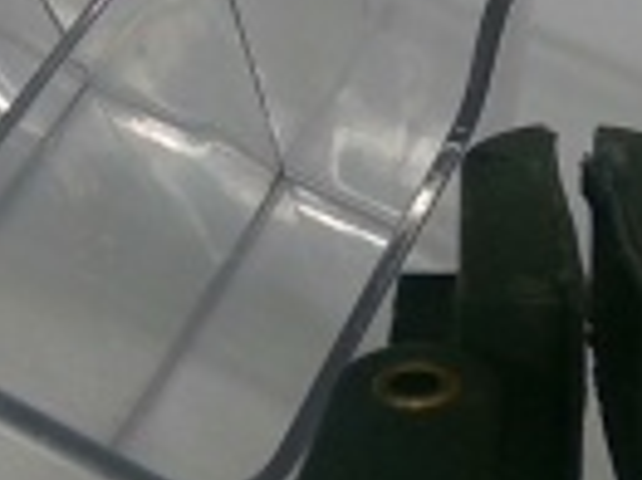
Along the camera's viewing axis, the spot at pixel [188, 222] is 19.5 cm out.
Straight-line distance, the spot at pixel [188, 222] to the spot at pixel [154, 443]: 3.9 cm.
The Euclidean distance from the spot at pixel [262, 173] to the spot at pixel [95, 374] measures 4.4 cm.
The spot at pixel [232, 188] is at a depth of 19.6 cm.
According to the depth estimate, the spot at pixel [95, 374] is 18.6 cm from the camera.
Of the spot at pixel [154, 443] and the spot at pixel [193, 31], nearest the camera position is the spot at pixel [154, 443].
